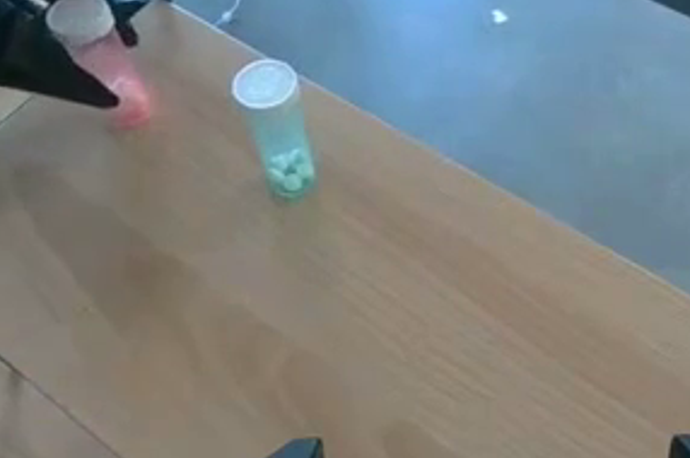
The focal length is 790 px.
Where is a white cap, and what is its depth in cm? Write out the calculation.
Pixel: (78, 18)
Opposite edges: (50, 33), (107, 4)
Size in pixels = √((107 - 50)² + (33 - 4)²) = 64 px
Physical size ≈ 2.9 cm
Distance from the camera = focal length × physical size / size in pixels = 790 × 2.9 / 64 = 35.8 cm
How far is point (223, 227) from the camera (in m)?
0.363
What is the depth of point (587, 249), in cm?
35.0
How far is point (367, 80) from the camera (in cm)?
172.3
